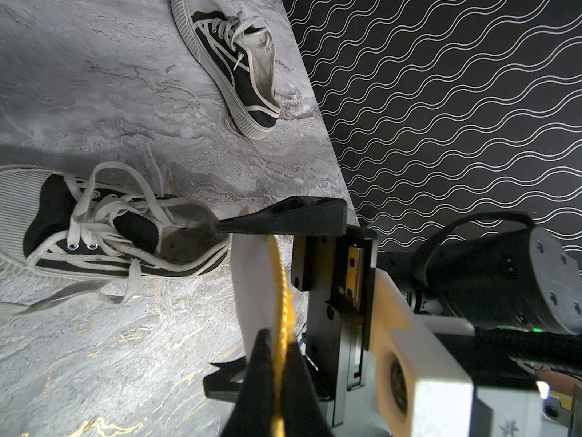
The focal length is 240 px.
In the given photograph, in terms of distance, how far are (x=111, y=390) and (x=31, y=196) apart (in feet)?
0.662

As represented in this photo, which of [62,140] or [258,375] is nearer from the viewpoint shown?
[258,375]

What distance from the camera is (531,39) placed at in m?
0.449

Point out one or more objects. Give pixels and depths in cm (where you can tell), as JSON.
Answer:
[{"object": "orange insole", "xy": [260, 272]}, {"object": "black-and-white shoe", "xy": [86, 227], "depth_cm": 20.0}]

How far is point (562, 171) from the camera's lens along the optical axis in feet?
1.645

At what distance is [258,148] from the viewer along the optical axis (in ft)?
1.533

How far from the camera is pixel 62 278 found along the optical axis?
0.236m

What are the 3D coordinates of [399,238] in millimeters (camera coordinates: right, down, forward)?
(326, 53, 762)

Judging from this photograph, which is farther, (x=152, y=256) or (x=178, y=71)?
(x=178, y=71)

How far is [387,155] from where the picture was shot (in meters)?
0.677

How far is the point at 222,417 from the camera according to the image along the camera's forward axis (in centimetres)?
35.2

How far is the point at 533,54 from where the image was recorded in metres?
0.455

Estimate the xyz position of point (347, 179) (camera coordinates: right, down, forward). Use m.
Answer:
(0.175, -0.118, 0.773)

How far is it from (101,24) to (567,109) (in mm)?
763

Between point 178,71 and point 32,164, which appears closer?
point 32,164

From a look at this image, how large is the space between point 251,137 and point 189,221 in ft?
0.663

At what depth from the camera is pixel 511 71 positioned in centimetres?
48.0

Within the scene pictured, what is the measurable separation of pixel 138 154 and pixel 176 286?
0.169 meters
